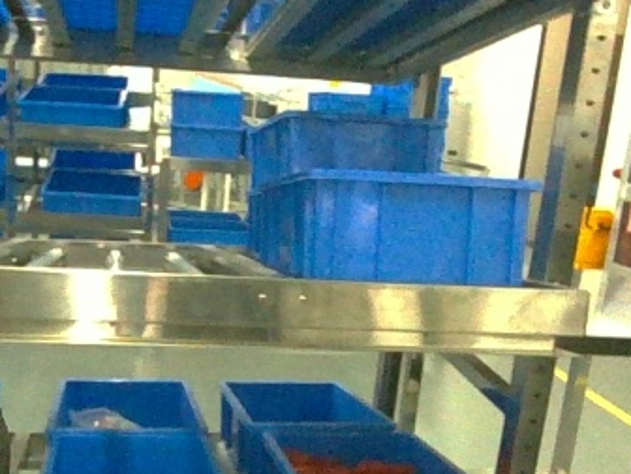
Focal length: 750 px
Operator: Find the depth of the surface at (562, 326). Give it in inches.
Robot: 46.3 in
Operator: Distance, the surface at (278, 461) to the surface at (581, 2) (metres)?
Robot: 0.931 m
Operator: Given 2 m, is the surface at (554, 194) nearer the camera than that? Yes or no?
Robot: yes
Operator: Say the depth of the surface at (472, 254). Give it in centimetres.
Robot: 116.3 cm
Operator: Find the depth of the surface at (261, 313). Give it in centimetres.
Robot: 102.9 cm
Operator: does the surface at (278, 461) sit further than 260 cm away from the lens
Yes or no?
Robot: no
